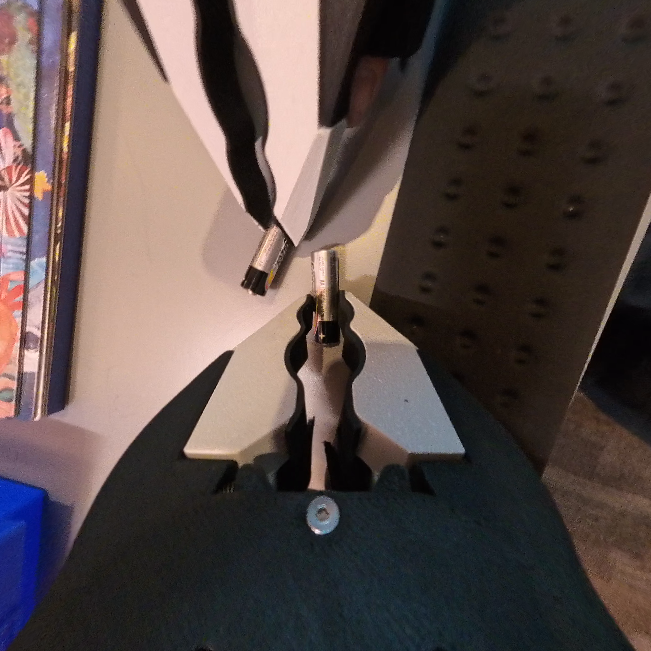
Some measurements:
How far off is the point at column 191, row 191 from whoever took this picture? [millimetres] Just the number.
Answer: 155
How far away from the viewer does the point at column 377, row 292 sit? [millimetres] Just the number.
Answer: 138
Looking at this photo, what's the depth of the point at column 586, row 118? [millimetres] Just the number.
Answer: 109
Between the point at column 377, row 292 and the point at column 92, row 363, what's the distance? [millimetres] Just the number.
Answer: 183
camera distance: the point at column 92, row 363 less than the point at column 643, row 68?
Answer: no
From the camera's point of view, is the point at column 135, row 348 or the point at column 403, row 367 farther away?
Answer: point at column 135, row 348
